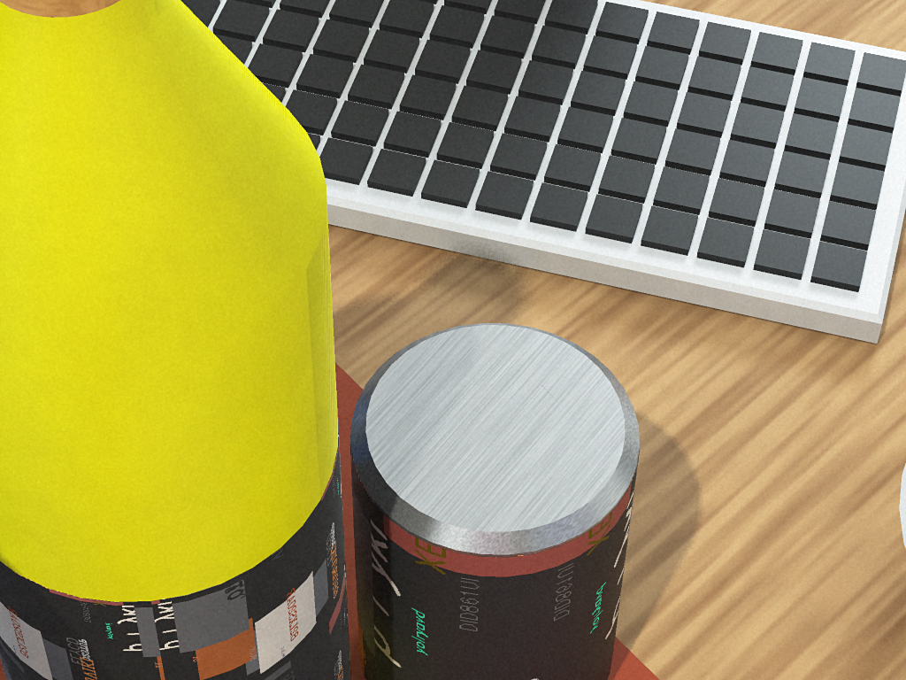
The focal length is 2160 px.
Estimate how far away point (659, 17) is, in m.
0.785
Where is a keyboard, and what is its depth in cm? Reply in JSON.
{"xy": [602, 142], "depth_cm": 74.4}
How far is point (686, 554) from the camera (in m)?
0.657
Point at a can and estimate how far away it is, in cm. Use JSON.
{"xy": [491, 508], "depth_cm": 53.3}
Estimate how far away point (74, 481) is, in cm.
42.8
